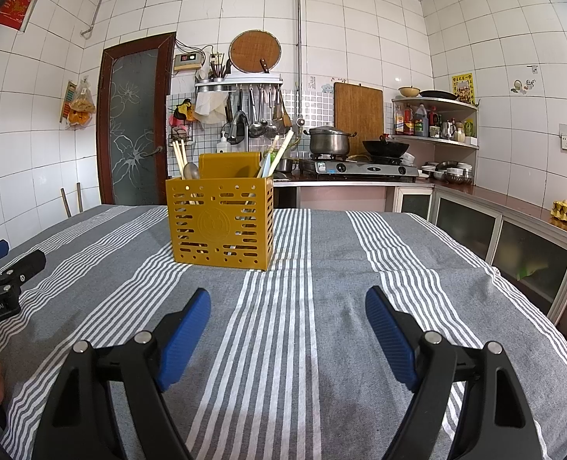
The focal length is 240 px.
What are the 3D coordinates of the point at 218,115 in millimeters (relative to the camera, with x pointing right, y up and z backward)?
(-418, 729, -1365)

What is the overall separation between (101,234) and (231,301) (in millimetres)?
404

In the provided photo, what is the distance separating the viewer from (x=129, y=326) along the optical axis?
0.205 m

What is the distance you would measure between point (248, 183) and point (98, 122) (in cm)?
186.0

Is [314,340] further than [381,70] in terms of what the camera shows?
No

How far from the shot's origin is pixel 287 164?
1548 millimetres

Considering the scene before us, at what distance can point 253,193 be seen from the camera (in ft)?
1.015

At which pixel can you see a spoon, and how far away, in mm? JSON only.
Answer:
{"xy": [191, 171], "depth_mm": 371}

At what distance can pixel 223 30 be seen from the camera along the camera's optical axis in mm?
1254

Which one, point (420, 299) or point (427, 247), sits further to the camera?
point (427, 247)

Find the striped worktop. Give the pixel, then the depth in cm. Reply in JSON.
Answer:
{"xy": [325, 319], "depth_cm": 23.6}

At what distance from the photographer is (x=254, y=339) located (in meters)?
0.209

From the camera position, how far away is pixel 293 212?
59.3cm

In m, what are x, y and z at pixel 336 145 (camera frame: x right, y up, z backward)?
(0.304, 0.485, -1.290)

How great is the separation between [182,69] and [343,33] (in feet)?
4.213

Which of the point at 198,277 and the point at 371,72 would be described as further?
the point at 371,72

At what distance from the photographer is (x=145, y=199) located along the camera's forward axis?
1.584m

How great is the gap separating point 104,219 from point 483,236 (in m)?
1.624

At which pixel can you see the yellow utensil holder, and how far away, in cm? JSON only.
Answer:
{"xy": [220, 223], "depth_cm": 32.5}

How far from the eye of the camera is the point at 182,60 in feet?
4.095
